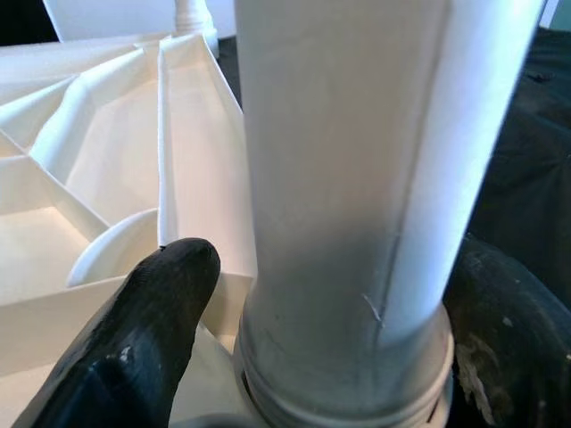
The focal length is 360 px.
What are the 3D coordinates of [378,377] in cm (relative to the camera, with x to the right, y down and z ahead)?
(1.7, 3.2, 6.8)

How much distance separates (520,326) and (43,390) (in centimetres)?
8.0

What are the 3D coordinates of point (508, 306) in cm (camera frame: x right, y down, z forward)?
(3.9, 1.7, 6.3)

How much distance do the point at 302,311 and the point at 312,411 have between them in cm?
2.3

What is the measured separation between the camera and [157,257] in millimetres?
81

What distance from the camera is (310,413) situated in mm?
73

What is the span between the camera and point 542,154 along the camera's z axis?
0.855 feet

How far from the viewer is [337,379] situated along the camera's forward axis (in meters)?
0.069

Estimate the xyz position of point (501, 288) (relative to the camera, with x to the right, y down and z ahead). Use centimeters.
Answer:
(3.9, 1.5, 6.5)

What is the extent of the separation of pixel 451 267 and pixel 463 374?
23mm

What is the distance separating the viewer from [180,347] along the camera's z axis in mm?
70

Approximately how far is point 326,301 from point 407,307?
0.014 metres

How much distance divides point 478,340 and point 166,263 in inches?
2.51

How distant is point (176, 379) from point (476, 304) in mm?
59

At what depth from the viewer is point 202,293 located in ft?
0.269

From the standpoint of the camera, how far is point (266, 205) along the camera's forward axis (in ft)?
0.208

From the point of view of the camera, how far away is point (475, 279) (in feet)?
0.224

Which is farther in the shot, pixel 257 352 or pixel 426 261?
pixel 257 352

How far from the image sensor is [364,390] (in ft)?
0.225
